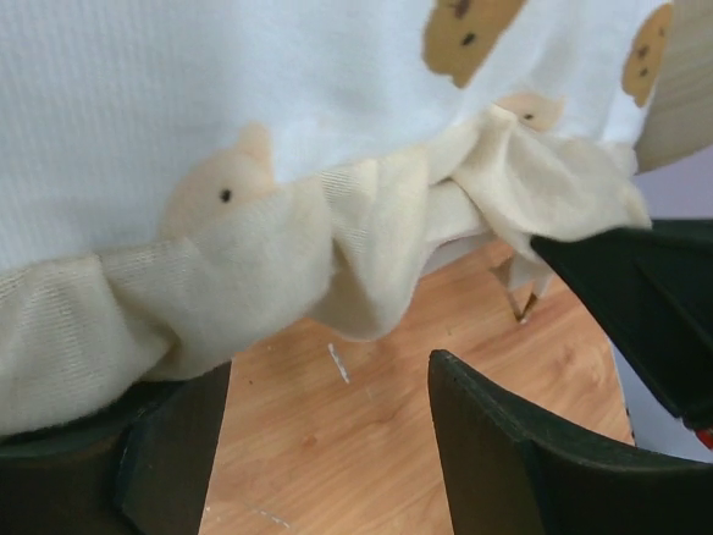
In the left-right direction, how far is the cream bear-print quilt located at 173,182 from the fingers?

2.6cm to the left

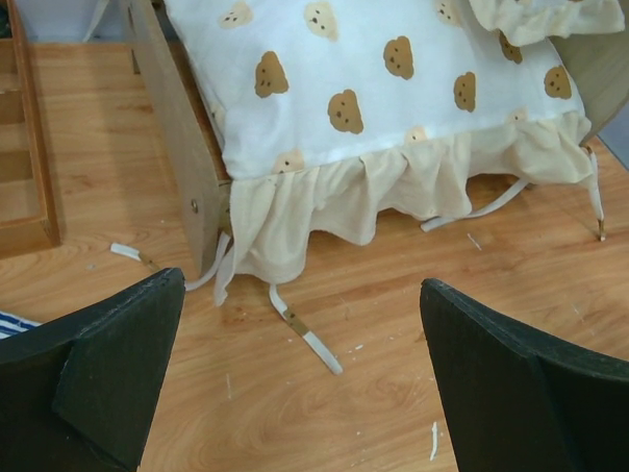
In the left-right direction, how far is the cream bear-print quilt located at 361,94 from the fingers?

4.9cm to the right

